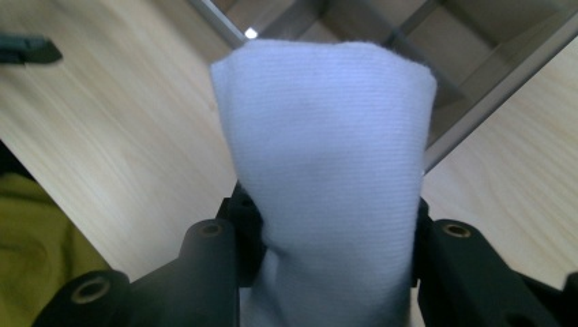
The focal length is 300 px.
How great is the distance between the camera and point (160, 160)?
9.40 inches

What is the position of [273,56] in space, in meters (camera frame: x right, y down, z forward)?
(-0.003, -0.023, 0.063)

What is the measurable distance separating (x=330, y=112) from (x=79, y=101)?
26.3cm

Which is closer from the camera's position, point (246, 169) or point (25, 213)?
point (246, 169)

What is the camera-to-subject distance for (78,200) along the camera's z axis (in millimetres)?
243

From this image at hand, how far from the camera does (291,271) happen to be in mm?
76

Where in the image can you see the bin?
[470,75]

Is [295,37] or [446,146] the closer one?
[446,146]

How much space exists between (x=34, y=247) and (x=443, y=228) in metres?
0.358

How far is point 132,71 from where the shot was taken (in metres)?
0.244

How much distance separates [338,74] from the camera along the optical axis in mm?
63

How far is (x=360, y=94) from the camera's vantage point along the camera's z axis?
6.2 cm

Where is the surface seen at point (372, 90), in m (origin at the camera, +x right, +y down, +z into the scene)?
(0.018, -0.015, 0.062)

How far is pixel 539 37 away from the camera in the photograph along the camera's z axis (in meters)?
0.157

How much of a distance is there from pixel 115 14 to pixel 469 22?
0.284 metres

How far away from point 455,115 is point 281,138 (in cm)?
13.1

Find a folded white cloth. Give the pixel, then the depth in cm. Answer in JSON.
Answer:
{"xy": [327, 170], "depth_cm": 6.5}

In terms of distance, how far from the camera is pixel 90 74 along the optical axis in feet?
0.811

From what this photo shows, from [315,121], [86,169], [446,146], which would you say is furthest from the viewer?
[86,169]
